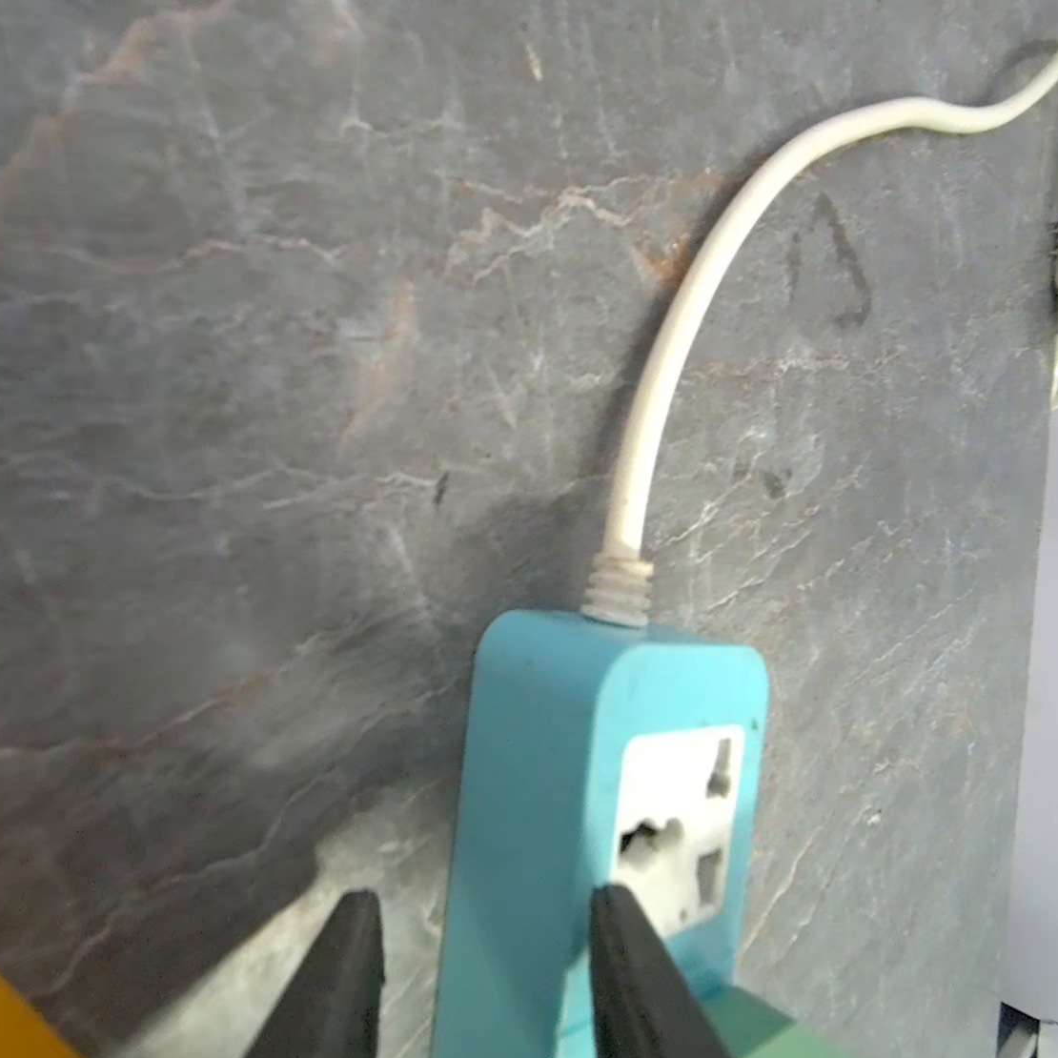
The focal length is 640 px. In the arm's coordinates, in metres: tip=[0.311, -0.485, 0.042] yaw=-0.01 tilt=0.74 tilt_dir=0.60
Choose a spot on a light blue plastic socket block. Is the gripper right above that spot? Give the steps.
Light blue plastic socket block: at (579, 684)
Where the gripper would land: (386, 864)
Gap right in the picture ≈ 0.019 m
Gap up in the picture ≈ 0.032 m
Picture right, in the arm's axes = (cos(yaw), sin(yaw)) = (cos(-0.01), sin(-0.01)) = (1.000, -0.010)
Picture up, in the arm's axes = (-sin(yaw), cos(yaw)) = (0.010, 1.000)
Move = gap right * picture right + gap up * picture up = 0.019 * (1.000, -0.010) + 0.032 * (0.010, 1.000) = (0.019, 0.032) m
Target = tip + move = (0.311, -0.485) + (0.019, 0.032) = (0.330, -0.453) m
Distance to move = sqrt(0.019^2 + 0.032^2) = 0.037 m
Lined up (within 0.02 m)? 0.037 >= 0.02, so no
